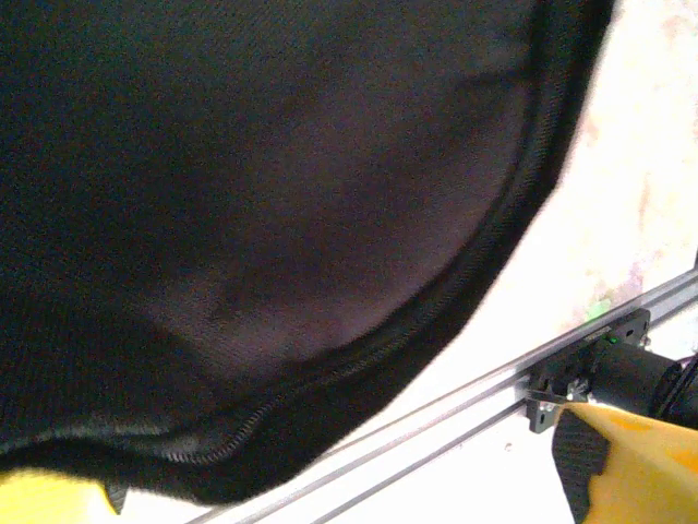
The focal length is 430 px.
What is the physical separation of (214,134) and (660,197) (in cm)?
45.0

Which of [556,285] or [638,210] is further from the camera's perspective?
[638,210]

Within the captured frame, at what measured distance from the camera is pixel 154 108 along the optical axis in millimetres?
161

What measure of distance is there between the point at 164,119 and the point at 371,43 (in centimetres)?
10.4

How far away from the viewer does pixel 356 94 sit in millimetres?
204

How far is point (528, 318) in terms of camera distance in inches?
13.54

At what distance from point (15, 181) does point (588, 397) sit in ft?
1.49

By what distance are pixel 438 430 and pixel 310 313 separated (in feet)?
0.52

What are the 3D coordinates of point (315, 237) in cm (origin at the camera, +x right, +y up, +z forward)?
(-1.3, 1.4, 21.1)

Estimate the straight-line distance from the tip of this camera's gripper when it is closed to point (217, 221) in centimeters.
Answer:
11.8

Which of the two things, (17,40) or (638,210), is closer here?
(17,40)

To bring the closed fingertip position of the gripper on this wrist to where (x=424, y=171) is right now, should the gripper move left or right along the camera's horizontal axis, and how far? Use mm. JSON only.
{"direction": "right", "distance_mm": 45}

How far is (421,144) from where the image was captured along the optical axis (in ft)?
0.77

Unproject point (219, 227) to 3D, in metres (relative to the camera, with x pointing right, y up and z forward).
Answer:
(-0.053, 0.016, 0.185)

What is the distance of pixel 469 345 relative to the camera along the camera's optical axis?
0.31 metres

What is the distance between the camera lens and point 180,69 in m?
0.16

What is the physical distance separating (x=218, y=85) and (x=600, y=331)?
410 millimetres

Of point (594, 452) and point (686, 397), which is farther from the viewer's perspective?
point (686, 397)

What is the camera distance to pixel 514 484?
0.39 metres

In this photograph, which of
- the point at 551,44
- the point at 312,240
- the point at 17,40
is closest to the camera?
the point at 17,40

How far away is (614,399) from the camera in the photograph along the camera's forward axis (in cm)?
37.9

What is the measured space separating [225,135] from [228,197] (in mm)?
25

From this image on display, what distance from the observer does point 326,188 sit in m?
0.21

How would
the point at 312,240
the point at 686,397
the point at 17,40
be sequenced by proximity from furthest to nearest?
the point at 686,397
the point at 312,240
the point at 17,40

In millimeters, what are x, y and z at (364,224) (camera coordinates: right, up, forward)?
(12, 21, 224)

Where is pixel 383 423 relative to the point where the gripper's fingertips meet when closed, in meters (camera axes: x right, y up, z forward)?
(0.026, -0.068, 0.185)

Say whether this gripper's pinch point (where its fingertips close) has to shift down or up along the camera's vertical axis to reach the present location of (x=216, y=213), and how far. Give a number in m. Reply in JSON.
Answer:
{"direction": "up", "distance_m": 0.056}
